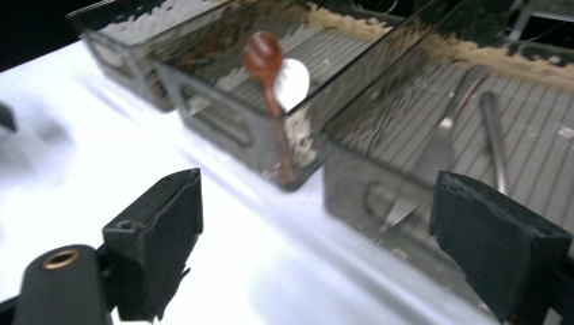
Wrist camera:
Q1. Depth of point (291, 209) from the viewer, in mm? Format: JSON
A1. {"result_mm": 221}

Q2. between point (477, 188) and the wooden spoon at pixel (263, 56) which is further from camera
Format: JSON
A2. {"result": "wooden spoon at pixel (263, 56)"}

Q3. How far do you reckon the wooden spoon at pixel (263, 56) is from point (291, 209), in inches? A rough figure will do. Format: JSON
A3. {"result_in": 6}

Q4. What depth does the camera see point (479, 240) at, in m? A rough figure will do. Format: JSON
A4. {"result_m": 0.08}

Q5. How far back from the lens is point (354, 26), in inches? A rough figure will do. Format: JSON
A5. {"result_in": 15}

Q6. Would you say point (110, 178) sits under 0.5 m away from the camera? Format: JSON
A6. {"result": true}

